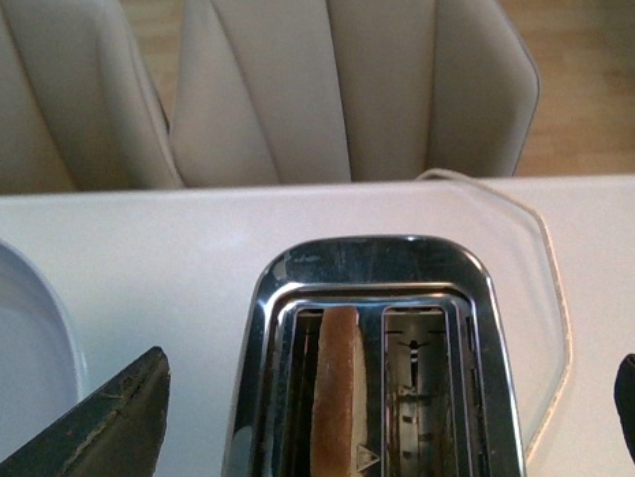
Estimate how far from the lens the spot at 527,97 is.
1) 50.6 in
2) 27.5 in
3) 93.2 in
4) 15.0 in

2

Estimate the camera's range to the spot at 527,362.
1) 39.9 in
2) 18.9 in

2

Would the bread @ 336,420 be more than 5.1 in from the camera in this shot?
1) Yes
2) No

1

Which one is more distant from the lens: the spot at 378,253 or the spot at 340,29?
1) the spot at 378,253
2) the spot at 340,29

2

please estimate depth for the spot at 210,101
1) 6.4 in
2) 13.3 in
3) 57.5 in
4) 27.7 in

4

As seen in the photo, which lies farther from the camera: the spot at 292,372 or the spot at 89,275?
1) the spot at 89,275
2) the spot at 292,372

1

